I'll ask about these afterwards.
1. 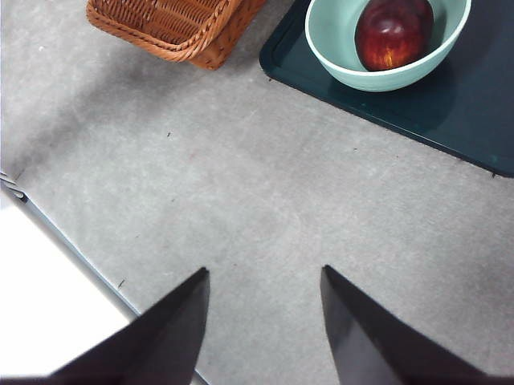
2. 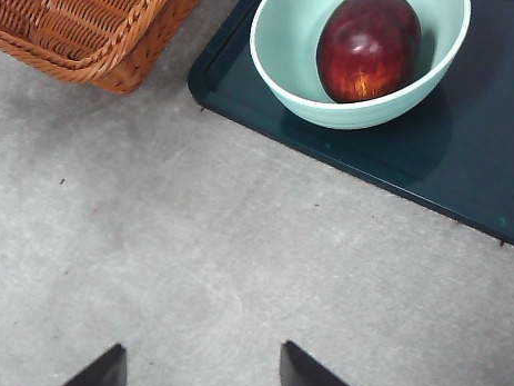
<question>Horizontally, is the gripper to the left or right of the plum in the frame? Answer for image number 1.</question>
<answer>left</answer>
